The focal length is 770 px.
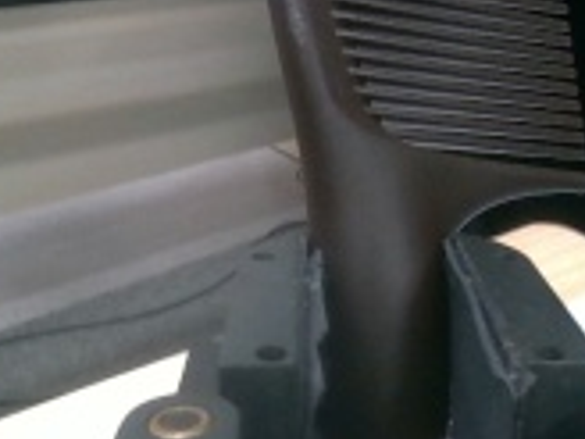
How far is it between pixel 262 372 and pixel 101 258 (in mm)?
1722

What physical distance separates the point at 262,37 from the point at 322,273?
4.860 feet

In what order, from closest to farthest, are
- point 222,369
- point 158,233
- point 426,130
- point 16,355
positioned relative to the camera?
point 222,369
point 426,130
point 16,355
point 158,233

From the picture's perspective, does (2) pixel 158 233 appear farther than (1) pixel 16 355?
Yes

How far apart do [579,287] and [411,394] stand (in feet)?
1.409

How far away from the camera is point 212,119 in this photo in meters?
1.549

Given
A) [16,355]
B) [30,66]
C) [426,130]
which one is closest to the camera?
[426,130]

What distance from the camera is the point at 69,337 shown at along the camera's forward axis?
148.7cm

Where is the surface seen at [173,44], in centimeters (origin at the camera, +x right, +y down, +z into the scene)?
(-21.8, -31.8, 142.7)

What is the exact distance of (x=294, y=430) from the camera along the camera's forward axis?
0.250ft

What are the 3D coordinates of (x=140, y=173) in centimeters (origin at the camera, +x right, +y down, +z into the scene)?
(-29.5, -8.9, 151.3)

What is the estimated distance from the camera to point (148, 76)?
56.20 inches

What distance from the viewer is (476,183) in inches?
3.89

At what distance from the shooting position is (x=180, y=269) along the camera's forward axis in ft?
5.658

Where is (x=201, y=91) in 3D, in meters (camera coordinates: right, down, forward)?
(-0.175, -0.246, 1.503)

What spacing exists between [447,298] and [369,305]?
1.0 cm

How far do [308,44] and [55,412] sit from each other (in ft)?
1.056

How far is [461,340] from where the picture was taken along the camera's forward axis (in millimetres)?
90

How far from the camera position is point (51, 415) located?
0.370 m

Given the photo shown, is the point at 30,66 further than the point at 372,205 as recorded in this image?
Yes

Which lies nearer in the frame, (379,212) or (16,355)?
(379,212)

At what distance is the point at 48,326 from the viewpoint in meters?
1.512
